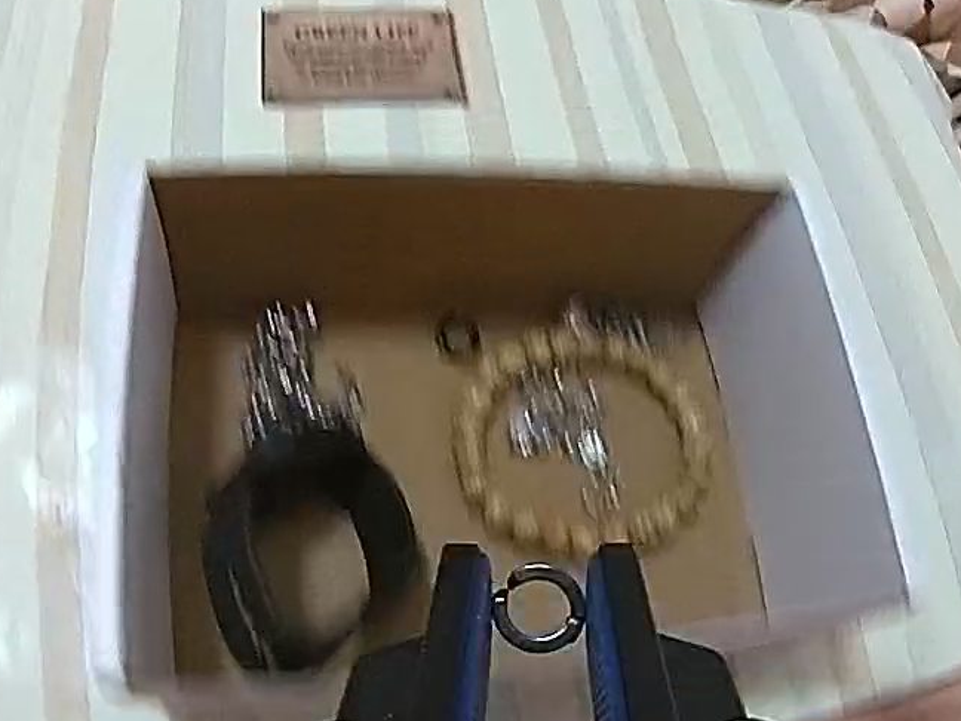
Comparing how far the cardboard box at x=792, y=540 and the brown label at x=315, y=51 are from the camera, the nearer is the cardboard box.
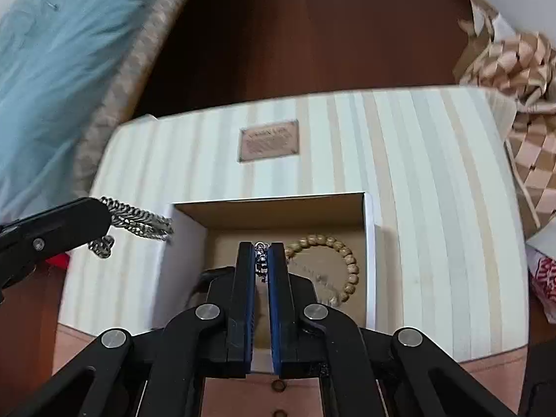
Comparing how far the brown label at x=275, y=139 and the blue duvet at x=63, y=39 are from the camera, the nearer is the brown label.
